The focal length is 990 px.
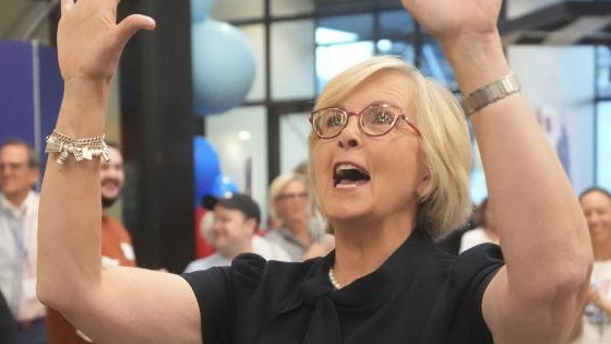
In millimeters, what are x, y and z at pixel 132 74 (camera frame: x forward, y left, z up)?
(5567, 961, 541)

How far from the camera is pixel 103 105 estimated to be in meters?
1.30

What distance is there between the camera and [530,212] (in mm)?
1018

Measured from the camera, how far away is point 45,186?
1.29 m

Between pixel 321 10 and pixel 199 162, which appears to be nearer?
pixel 199 162

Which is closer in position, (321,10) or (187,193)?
(187,193)

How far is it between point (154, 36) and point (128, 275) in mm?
4307

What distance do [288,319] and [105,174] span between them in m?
2.70

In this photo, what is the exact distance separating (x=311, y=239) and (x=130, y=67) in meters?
1.72

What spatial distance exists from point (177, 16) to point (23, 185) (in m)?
1.63

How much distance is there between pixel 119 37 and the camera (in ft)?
4.11

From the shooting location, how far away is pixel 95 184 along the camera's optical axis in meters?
1.30

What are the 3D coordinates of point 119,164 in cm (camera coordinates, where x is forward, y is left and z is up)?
(402, 75, 3)

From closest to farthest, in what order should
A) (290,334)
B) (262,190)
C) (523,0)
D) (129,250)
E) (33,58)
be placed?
1. (290,334)
2. (129,250)
3. (33,58)
4. (523,0)
5. (262,190)

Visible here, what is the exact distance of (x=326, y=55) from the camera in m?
12.0

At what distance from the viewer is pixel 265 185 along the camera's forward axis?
12.2 m

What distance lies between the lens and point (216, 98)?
6248 millimetres

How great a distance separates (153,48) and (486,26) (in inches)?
183

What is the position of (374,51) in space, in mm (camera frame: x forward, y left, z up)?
(11839, -833, 1442)

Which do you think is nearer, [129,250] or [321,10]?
[129,250]

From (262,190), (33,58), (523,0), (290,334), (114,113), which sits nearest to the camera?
(290,334)

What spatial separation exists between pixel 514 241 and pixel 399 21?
1054 cm

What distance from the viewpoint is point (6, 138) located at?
15.4 ft
